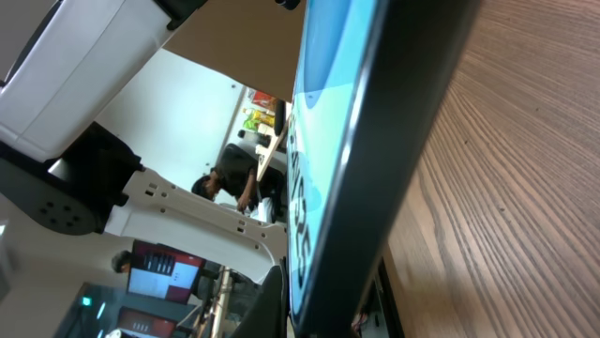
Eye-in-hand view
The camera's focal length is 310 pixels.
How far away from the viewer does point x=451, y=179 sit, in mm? 379 mm.
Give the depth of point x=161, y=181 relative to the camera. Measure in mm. 334 mm.
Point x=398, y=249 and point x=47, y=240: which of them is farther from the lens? Point x=47, y=240.
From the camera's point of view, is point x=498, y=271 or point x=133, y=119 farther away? Point x=133, y=119.
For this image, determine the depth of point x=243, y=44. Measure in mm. 722 mm.
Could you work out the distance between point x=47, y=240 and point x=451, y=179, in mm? 3930 mm.
